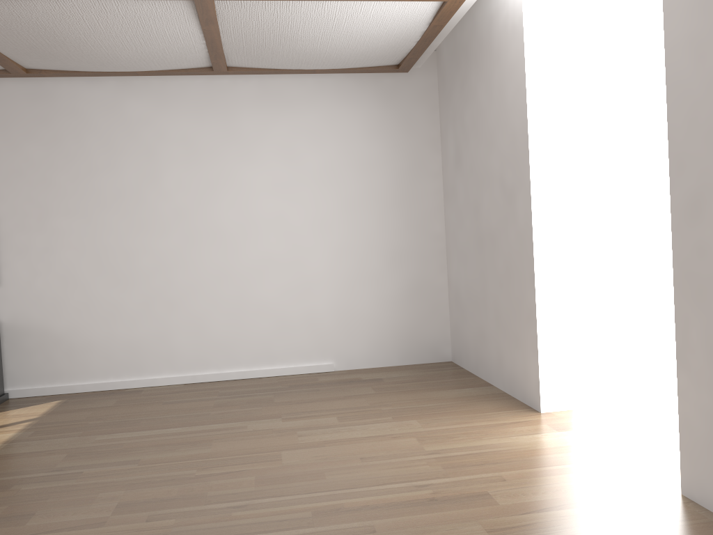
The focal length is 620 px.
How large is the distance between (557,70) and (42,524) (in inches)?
132

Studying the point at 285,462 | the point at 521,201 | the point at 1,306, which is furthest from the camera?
the point at 1,306

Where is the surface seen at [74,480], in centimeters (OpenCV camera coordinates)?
(-130, 98, 285)

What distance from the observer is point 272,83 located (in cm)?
494

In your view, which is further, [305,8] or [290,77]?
[290,77]

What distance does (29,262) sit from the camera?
4698mm

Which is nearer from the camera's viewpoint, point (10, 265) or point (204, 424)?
point (204, 424)

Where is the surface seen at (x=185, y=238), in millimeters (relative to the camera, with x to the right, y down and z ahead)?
(-1346, -228, 4863)

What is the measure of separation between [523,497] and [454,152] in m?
3.01

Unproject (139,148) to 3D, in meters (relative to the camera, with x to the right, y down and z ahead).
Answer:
(-1.68, -0.93, 4.80)

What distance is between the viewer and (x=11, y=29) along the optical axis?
3520mm

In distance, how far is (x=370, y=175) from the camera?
5072 millimetres

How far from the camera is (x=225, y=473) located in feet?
9.29

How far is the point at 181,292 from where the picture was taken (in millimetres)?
4870

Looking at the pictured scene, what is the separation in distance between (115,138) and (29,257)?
3.67ft

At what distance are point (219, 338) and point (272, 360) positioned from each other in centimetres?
46

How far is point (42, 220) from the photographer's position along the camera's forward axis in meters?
4.71

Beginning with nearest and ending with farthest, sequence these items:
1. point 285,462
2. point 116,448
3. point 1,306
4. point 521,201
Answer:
point 285,462, point 116,448, point 521,201, point 1,306

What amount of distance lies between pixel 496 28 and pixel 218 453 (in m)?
2.97

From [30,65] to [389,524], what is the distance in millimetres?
3897

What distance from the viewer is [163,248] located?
4.84 m

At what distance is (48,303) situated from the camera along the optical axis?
4.73 m

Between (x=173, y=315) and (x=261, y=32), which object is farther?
(x=173, y=315)
